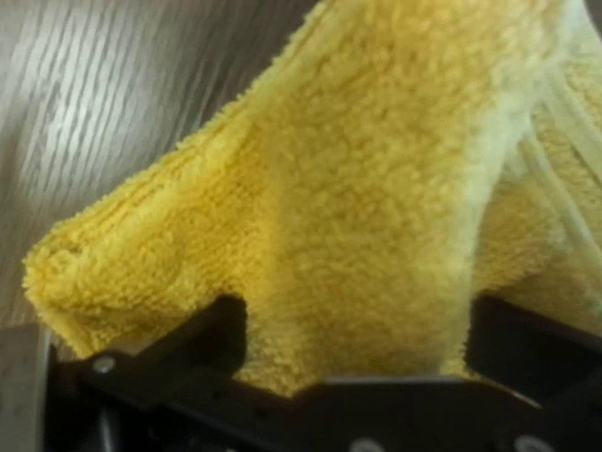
Please report the distance between the lens and the surface at [89, 403].
Answer: 0.088 m
Are the camera and the surface at [68, 103] separated by more than 0.06 m?
Answer: Yes
farther from camera: the surface at [195, 17] or the surface at [290, 417]?
Answer: The surface at [195, 17]
depth from camera for the surface at [389, 252]
Answer: 0.122 m
